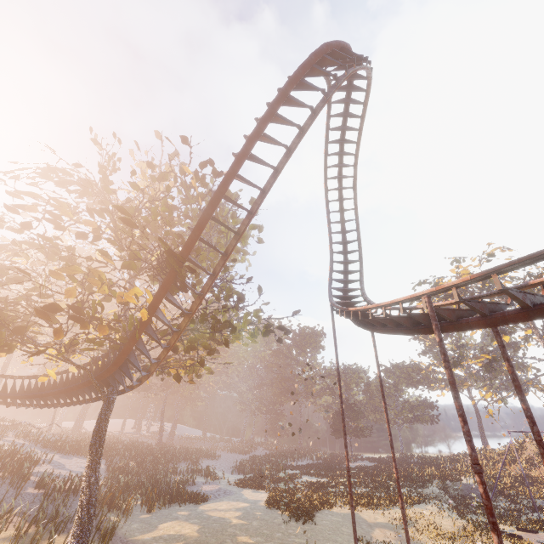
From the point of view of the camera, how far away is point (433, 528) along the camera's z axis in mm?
16859

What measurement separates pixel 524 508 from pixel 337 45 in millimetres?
38369

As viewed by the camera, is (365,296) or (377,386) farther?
(377,386)

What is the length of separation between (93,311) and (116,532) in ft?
44.1

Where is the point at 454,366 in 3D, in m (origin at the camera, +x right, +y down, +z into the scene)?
(23.78, 12.36, 35.47)

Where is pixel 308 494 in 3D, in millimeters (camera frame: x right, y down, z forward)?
(3057, 18808, 23016)

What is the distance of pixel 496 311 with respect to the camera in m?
7.19

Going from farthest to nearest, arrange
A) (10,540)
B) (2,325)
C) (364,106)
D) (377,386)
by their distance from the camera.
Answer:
(377,386) → (364,106) → (10,540) → (2,325)

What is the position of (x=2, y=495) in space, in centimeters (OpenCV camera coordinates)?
(-1508, 1252, 1520)

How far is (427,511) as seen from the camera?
65.4ft

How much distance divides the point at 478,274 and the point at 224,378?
71.2 metres

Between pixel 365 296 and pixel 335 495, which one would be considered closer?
pixel 365 296

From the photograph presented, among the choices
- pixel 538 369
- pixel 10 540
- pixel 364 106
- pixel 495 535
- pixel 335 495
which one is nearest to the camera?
pixel 495 535

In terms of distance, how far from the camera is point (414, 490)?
25453 mm

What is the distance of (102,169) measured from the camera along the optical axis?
12.7 m

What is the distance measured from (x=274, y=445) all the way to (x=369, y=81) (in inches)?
3231

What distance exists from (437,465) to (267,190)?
164ft

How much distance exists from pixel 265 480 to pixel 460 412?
98.8 ft

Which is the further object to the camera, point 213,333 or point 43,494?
point 43,494

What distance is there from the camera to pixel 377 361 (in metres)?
14.4

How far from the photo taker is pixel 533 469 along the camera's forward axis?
33000 millimetres

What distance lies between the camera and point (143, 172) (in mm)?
13836

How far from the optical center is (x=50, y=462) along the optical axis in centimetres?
2381
